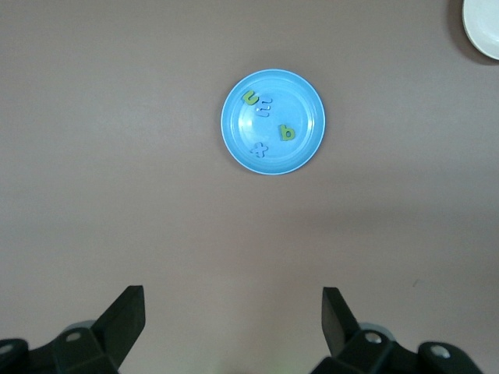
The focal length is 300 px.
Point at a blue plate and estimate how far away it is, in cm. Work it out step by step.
Pixel: (273, 112)
Opposite edges: (273, 69), (273, 174)
Size in pixels = 174 - 69 = 105 px
Real size ~ 19.8 cm
Depth = focal length * real size / size in pixels = 300 * 19.8 / 105 = 56.6 cm
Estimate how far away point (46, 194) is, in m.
0.64
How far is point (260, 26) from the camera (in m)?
0.58
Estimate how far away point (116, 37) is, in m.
0.58
